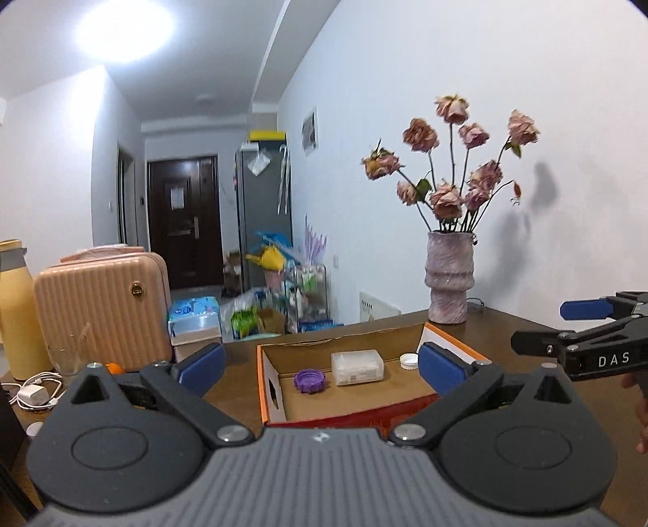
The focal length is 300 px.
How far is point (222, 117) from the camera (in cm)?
405.6
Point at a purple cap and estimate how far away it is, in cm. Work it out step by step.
Location: (309, 381)
Edge pixels: (293, 381), (325, 381)
Size in the image = 325 - 293 = 32 px
Real size ≈ 5.2 cm
Distance = focal length × real size / size in the image = 300 × 5.2 / 32 = 48.8 cm
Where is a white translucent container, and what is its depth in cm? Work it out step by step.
Location: (349, 367)
Edge pixels: (331, 369), (383, 365)
Size in the image = √((383 - 331)² + (369 - 365)²) = 52 px
Real size ≈ 8.9 cm
Distance = focal length × real size / size in the image = 300 × 8.9 / 52 = 51.3 cm
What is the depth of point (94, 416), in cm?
5.2
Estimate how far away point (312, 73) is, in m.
2.178
